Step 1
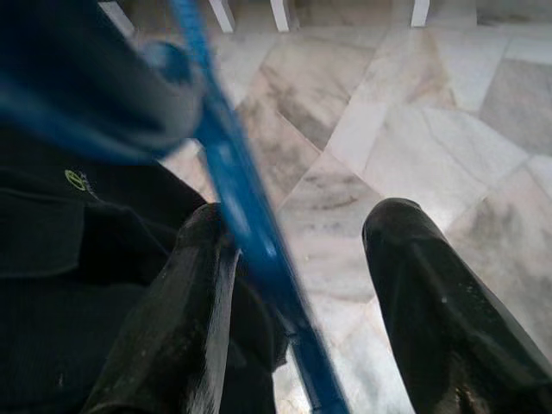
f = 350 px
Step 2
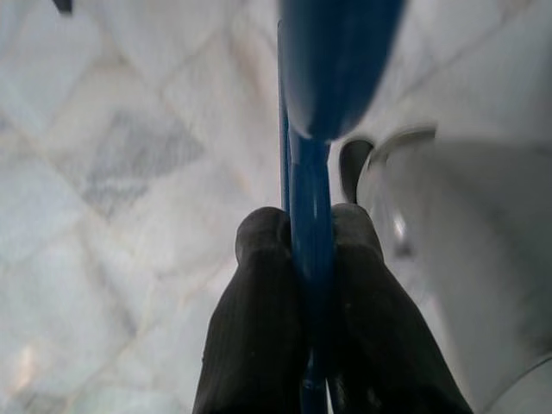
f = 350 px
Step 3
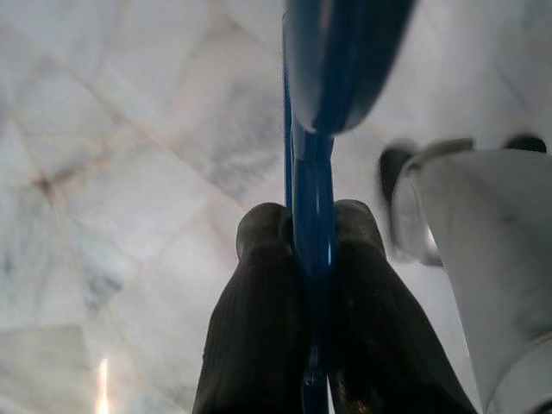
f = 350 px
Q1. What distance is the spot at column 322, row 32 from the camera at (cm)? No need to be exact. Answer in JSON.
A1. {"answer_cm": 6}

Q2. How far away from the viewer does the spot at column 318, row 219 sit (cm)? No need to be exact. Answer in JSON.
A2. {"answer_cm": 7}

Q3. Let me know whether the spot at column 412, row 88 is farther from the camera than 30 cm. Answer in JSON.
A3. {"answer": true}

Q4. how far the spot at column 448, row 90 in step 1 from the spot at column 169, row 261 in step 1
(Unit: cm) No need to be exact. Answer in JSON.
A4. {"answer_cm": 94}

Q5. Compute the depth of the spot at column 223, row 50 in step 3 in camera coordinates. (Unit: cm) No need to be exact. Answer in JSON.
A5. {"answer_cm": 56}

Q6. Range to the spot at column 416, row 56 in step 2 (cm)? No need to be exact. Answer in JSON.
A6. {"answer_cm": 53}

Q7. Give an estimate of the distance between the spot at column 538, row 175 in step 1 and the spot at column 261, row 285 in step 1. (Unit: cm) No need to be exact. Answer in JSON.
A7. {"answer_cm": 86}

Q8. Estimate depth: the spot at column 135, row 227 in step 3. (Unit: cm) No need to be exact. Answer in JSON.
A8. {"answer_cm": 65}

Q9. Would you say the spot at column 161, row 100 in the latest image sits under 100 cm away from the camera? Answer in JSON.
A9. {"answer": true}

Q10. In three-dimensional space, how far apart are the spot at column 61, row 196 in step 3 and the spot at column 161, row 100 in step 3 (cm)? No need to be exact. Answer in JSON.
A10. {"answer_cm": 28}

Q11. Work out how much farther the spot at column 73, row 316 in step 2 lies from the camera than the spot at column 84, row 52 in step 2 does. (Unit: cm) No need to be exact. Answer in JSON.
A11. {"answer_cm": 10}

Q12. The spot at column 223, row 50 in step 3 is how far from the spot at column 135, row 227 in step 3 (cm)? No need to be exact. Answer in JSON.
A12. {"answer_cm": 35}

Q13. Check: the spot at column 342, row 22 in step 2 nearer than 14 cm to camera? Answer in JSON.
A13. {"answer": true}

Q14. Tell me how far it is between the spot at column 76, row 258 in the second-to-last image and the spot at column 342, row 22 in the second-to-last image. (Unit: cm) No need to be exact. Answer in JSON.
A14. {"answer_cm": 72}

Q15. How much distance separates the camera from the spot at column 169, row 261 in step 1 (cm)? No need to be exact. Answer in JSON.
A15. {"answer_cm": 7}

